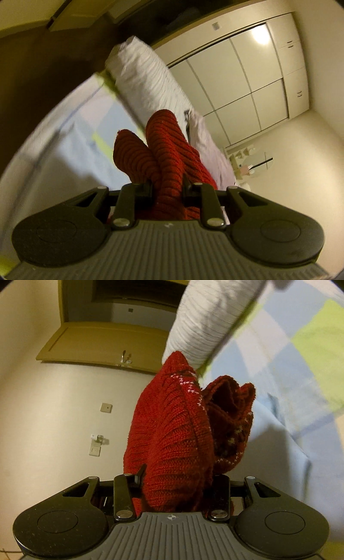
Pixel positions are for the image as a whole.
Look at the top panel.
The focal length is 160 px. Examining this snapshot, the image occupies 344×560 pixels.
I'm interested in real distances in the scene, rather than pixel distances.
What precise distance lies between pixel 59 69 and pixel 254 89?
2286 mm

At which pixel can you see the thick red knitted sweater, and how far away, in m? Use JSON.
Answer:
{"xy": [165, 155], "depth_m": 0.125}

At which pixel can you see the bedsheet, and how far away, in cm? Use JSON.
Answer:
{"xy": [71, 138], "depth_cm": 26.8}

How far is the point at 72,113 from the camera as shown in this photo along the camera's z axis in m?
0.341

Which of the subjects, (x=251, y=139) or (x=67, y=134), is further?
(x=251, y=139)

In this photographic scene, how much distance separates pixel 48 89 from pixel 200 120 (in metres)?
1.069

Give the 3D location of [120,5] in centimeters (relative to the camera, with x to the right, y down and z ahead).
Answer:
(-93.3, -253.6, 217.7)

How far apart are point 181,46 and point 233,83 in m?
0.822

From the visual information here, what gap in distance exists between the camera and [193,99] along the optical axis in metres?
2.108

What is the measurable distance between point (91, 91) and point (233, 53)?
184.3 cm

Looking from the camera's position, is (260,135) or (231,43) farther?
(260,135)

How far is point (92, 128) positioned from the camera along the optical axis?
1.237 feet

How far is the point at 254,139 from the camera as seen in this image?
8.129 feet

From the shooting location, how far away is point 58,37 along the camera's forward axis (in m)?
1.033

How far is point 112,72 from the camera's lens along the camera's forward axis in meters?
0.511

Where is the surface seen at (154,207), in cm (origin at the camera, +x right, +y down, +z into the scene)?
(-1.0, 4.5, 10.1)

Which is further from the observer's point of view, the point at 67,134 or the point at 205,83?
the point at 205,83

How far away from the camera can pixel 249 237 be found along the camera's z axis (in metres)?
0.048

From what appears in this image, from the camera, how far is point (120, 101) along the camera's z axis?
1.827 ft
